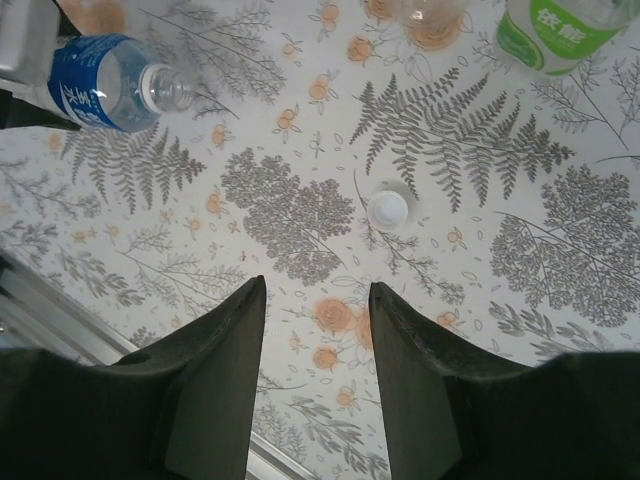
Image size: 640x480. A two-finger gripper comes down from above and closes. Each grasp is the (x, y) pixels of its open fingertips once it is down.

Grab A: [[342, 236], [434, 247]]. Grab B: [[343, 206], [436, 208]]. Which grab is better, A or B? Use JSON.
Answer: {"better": "B", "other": "misses"}

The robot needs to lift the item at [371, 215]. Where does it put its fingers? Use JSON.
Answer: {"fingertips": [[343, 214], [435, 203]]}

